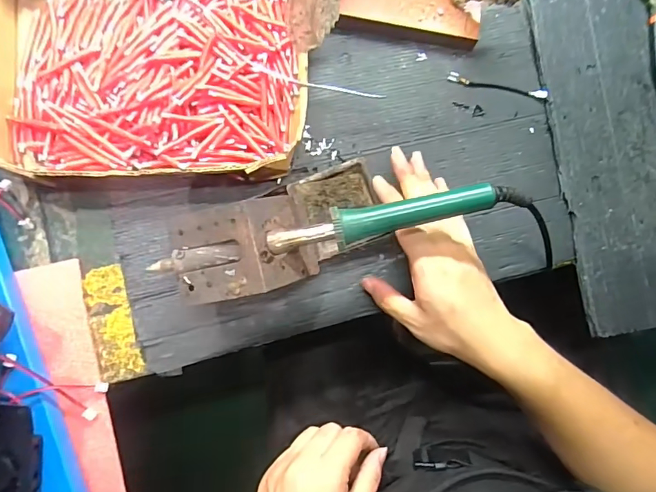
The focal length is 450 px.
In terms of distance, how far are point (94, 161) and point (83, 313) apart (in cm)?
12.5

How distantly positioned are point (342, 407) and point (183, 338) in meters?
0.21

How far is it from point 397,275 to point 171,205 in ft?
0.68

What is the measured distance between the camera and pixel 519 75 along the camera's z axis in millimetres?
437

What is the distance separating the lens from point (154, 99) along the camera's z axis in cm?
37.5

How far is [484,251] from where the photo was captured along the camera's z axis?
1.380 feet

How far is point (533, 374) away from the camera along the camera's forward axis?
34.6 centimetres

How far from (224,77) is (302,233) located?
15.6 cm

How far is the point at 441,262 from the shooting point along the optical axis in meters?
0.35

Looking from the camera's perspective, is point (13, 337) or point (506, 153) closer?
point (13, 337)

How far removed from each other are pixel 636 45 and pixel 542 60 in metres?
0.11

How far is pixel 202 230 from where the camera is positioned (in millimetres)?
343

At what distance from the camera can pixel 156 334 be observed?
39.1cm

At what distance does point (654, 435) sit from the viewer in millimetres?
340

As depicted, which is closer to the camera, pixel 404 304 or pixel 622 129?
pixel 404 304

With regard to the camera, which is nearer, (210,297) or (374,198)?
(210,297)

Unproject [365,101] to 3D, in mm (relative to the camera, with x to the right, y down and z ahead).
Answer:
(36, -136, 427)

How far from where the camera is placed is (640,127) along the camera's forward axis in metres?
0.44

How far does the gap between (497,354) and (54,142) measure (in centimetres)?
38.9

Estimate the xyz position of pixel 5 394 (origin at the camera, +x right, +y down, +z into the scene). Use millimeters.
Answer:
(-239, 111, 363)

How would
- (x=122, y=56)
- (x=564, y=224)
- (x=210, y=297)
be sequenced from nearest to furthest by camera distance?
(x=210, y=297) → (x=122, y=56) → (x=564, y=224)

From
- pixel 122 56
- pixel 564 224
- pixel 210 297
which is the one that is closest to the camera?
pixel 210 297

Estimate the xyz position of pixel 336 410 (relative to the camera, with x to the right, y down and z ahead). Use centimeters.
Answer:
(1.1, 18.2, 50.6)
